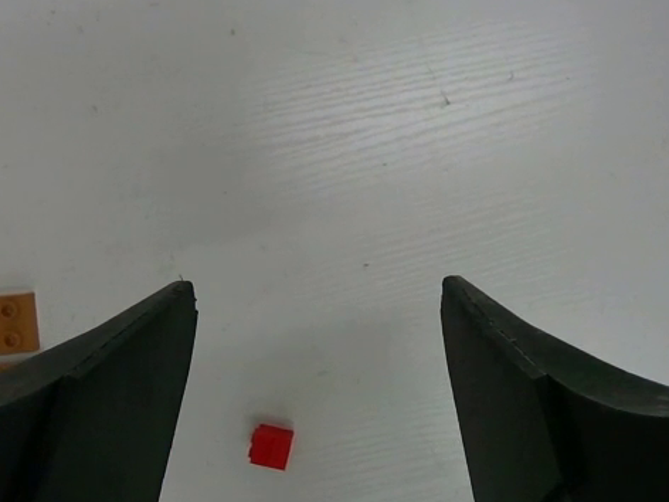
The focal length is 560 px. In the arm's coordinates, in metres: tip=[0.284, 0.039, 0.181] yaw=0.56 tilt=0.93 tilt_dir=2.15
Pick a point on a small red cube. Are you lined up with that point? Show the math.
Small red cube: at (271, 445)
Where the gripper would land if it went straight down: (338, 270)
Offset right in the image ≈ -0.037 m
Offset up in the image ≈ -0.091 m
Image right, in the arm's axes = (cos(yaw), sin(yaw)) = (cos(0.56), sin(0.56)) = (0.847, 0.531)
Image up, in the arm's axes = (-sin(yaw), cos(yaw)) = (-0.531, 0.847)
Move = offset right × image right + offset up × image up = -0.037 × (0.847, 0.531) + (-0.091) × (-0.531, 0.847) = (0.017, -0.097) m
Goal = tip + move = (0.284, 0.039) + (0.017, -0.097) = (0.301, -0.058) m
Length of the move = √(0.017² + (-0.097)²) = 0.098 m
Lined up (within 0.02 m)? 0.098 ≥ 0.02, so no
